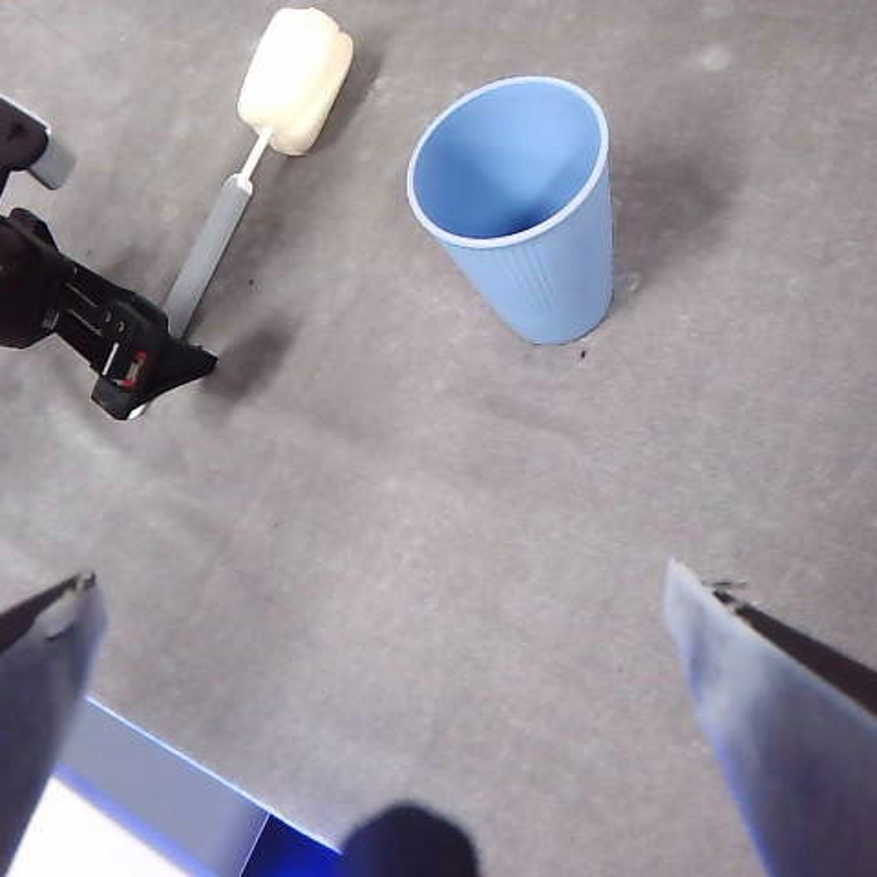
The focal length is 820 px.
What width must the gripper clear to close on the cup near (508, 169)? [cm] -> ~7.9cm
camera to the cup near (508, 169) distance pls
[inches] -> ~14.9in
